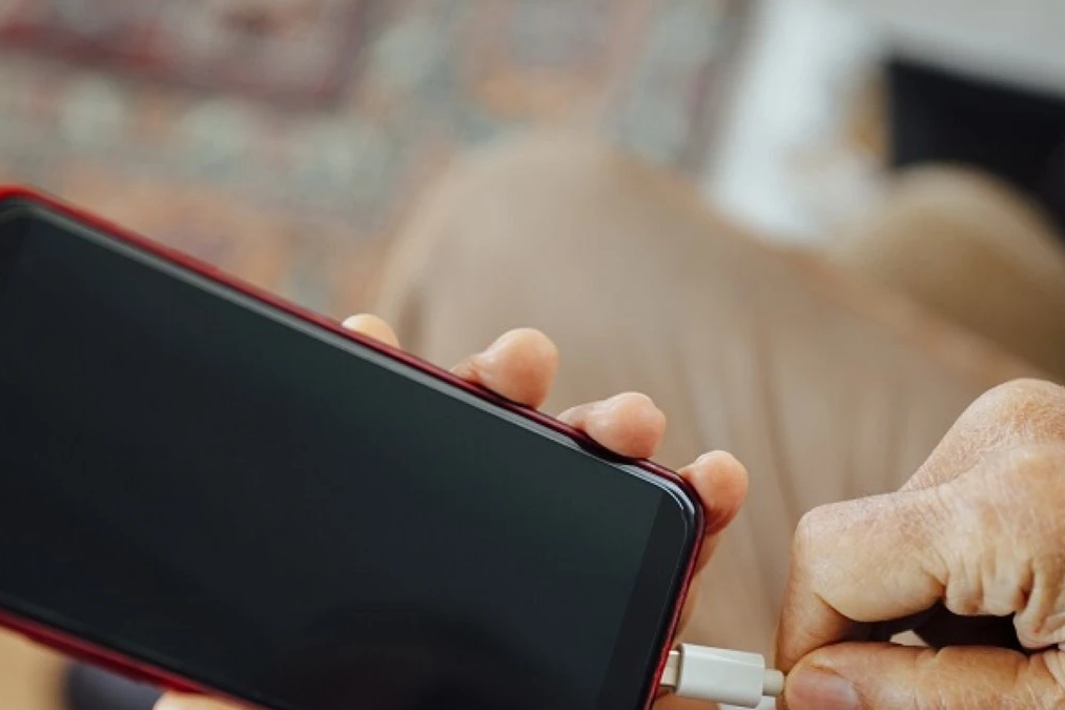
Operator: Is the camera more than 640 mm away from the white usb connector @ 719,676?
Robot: nope
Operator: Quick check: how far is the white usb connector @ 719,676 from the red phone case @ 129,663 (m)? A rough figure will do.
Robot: Around 0.11 m, point to point.
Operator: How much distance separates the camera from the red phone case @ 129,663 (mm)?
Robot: The depth is 294 mm.
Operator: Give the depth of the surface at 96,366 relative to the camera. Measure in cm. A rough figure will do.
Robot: Its depth is about 29 cm.
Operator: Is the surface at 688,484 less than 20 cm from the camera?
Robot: nope
